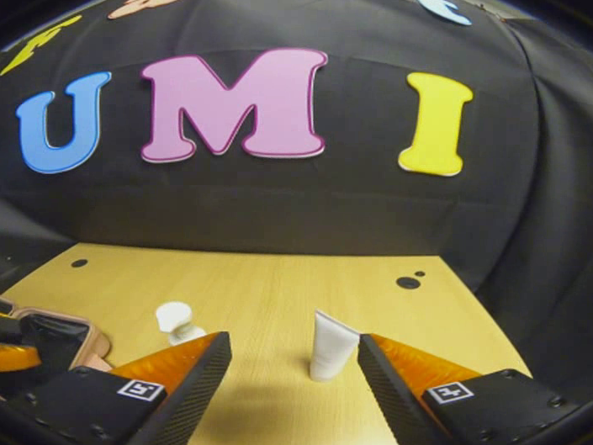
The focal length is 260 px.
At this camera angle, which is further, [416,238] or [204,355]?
[416,238]

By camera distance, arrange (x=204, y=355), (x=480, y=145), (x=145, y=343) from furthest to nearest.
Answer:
(x=480, y=145) > (x=145, y=343) > (x=204, y=355)

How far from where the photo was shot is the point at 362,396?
0.250 meters

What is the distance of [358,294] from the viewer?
1.569 ft

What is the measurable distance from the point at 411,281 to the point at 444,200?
23.3cm

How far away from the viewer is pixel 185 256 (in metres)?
0.579

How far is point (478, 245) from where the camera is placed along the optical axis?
0.596 m

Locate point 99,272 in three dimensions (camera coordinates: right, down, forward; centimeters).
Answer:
(-51.0, 12.5, 49.1)

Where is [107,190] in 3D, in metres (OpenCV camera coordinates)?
(-0.471, -0.111, 0.495)

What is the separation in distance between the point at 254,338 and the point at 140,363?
0.304m

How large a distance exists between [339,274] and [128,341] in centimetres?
45.9

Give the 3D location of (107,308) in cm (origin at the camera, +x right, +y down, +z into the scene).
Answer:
(-40.0, 18.8, 38.6)

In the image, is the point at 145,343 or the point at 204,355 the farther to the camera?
the point at 145,343

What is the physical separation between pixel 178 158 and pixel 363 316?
502mm

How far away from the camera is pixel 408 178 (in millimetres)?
503

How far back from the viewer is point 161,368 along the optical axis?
8.3 cm

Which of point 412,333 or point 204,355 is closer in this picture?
point 204,355

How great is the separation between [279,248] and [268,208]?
121 mm

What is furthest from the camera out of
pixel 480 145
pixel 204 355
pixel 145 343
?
pixel 480 145

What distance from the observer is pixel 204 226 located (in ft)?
1.860

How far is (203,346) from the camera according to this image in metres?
0.117

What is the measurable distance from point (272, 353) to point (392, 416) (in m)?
0.299

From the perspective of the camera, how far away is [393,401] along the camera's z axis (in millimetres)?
72
